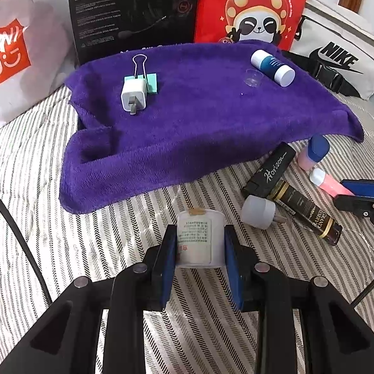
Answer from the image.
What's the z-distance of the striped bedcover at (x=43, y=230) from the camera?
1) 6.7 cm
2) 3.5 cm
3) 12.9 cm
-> 3
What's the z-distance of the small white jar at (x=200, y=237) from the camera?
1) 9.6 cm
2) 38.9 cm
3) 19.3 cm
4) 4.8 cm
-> 1
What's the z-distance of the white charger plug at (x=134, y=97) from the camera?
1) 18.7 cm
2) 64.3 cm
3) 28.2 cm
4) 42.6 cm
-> 1
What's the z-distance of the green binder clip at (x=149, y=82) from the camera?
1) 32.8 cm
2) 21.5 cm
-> 2
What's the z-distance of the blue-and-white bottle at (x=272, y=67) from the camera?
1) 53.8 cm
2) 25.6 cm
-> 2
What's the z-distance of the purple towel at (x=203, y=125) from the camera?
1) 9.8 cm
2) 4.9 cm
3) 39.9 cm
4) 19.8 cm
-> 4
